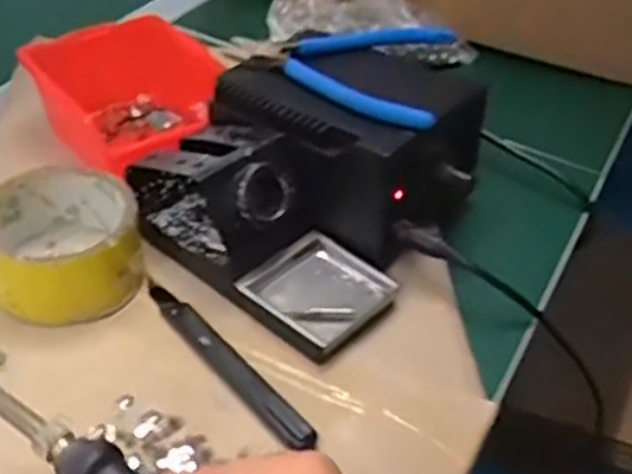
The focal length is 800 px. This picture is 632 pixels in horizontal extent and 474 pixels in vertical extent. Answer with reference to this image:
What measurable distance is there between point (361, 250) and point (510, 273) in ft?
0.48

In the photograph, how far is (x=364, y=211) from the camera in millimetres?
465

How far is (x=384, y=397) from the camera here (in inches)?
16.55

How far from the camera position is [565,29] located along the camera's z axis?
84.8 centimetres

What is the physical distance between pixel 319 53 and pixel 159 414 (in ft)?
0.91

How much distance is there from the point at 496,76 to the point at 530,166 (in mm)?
189

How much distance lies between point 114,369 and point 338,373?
12.0 centimetres

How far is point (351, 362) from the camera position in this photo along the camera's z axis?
17.22 inches

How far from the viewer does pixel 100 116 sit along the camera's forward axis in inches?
23.79

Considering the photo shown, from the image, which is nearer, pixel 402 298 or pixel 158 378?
pixel 158 378

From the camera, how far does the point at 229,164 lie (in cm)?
44.3

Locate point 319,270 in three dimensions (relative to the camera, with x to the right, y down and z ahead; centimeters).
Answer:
(0.2, 2.0, 48.0)

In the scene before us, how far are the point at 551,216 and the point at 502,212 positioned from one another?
0.114ft

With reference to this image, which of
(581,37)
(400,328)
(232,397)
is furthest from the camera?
(581,37)

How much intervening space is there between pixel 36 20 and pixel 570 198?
54.8 centimetres

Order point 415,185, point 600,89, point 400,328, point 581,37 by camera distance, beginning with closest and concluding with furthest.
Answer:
point 400,328, point 415,185, point 600,89, point 581,37

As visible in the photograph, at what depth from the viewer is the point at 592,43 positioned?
32.31 inches

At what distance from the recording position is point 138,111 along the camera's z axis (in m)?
0.60

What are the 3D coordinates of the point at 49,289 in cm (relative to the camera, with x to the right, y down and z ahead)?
(-14.4, 2.9, 43.2)

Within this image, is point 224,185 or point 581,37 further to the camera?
point 581,37

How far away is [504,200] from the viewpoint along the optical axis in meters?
0.57

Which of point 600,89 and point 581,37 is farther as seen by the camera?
point 581,37

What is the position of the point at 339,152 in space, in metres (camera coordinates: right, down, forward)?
(0.014, -0.049, 0.461)
